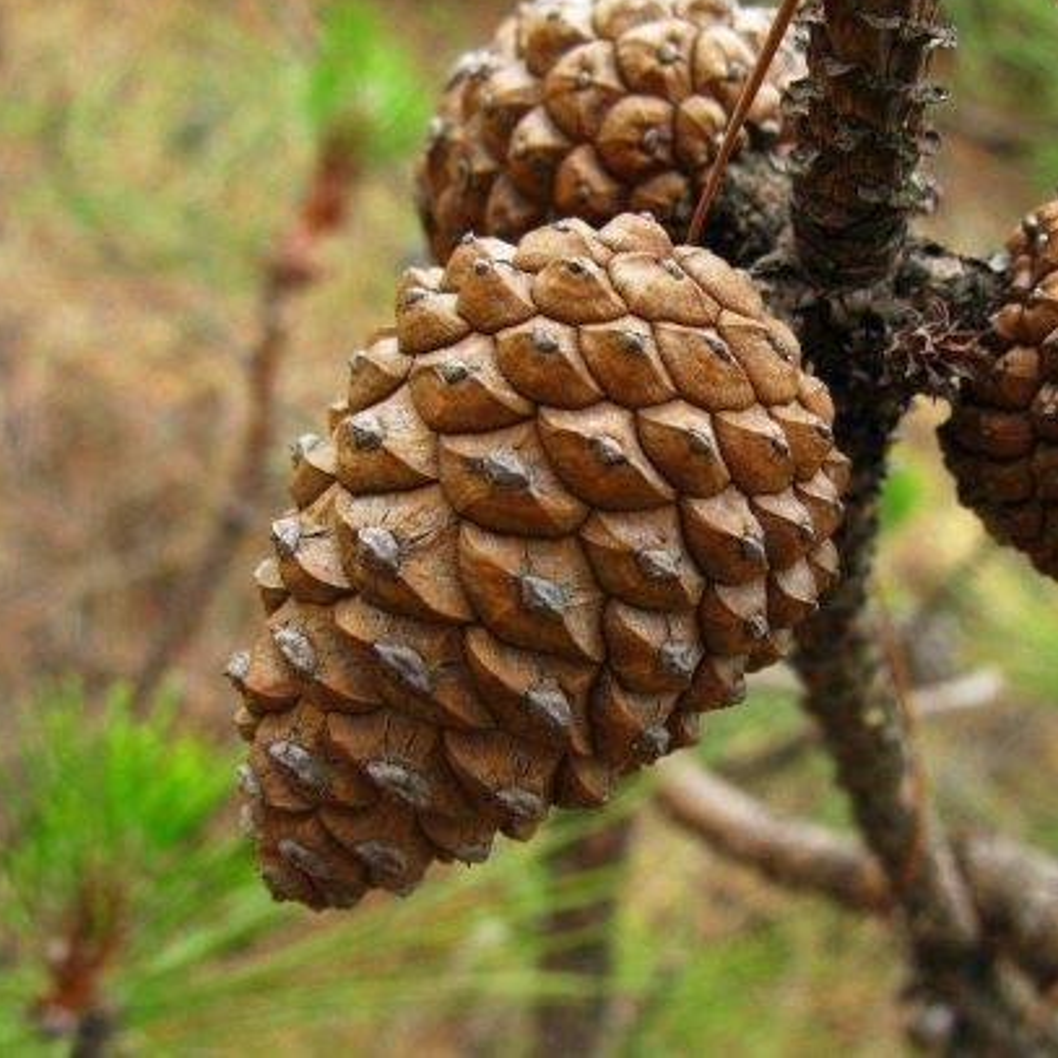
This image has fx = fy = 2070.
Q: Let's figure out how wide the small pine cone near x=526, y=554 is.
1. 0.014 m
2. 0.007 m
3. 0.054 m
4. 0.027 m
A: 3
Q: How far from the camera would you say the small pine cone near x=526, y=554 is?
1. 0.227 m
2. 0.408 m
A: 1
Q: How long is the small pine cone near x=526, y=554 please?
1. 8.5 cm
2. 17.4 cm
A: 1
